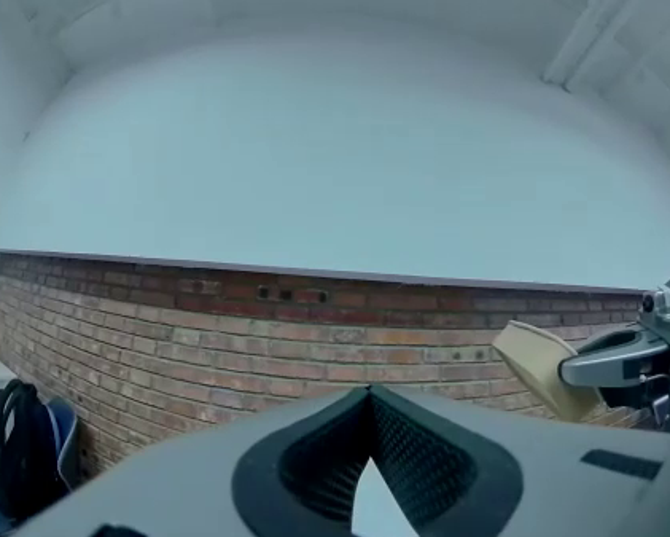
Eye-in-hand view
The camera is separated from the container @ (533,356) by 8 in.
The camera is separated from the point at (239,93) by 35 in.
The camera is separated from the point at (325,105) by 33 in.
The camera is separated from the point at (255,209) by 28 in.
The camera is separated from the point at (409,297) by 30 in.
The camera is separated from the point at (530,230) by 27 in.
